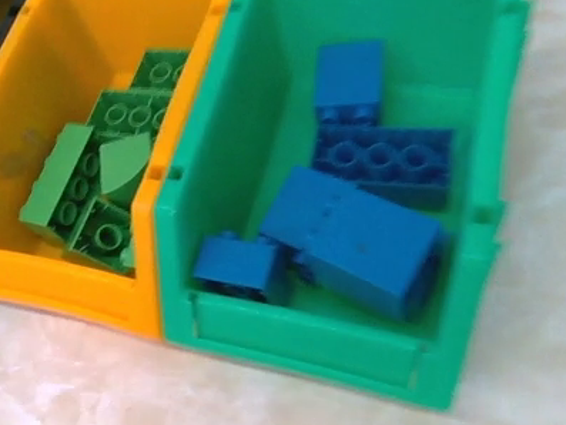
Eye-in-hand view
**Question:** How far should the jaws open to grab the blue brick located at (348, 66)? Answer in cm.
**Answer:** 3.2

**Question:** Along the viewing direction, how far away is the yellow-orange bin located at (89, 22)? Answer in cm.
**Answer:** 32.6

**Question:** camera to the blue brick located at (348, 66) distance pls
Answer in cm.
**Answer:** 27.4

